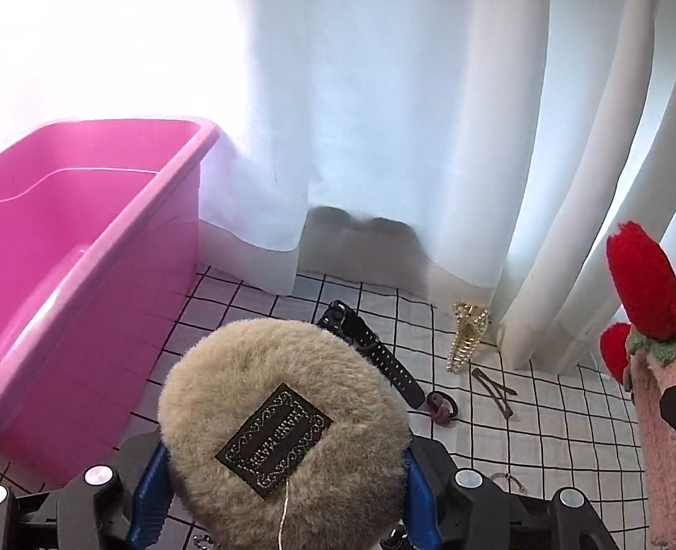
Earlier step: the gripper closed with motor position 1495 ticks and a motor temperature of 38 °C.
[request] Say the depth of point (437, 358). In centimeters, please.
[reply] About 40 cm.
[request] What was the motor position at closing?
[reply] The motor position was 1495 ticks.
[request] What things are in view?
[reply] Pink tub, fuzzy beige item, black watch, hair clips, hair tie, red and pink plush, white curtain, checked cloth
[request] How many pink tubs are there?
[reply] There is one pink tub.
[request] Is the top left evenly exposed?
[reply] No, the top left is washed out by bright light.
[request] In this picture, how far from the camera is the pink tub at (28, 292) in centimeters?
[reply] About 34 cm.
